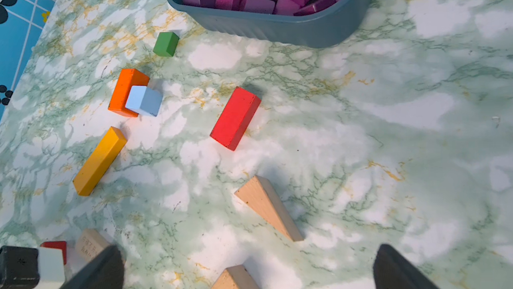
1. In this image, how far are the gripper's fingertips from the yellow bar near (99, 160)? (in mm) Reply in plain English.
Straight-line range from the fingertips to the yellow bar near (99, 160): 323mm.
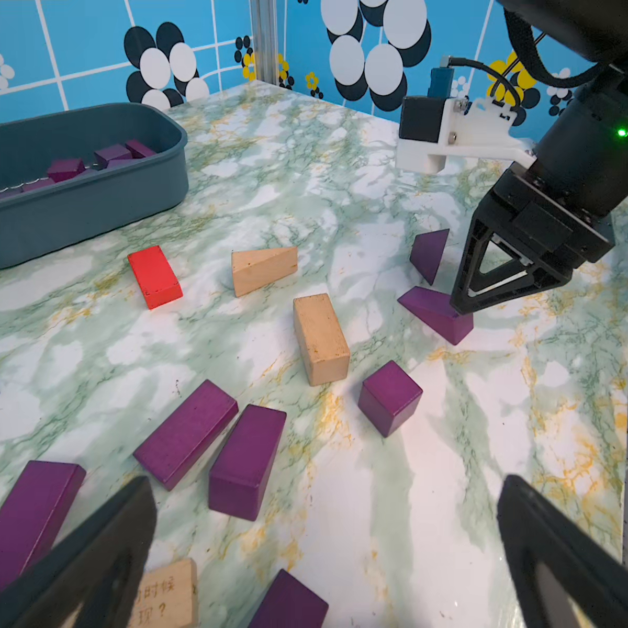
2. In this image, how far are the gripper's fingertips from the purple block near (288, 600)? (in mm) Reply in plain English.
Straight-line range from the fingertips to the purple block near (288, 600): 121mm.
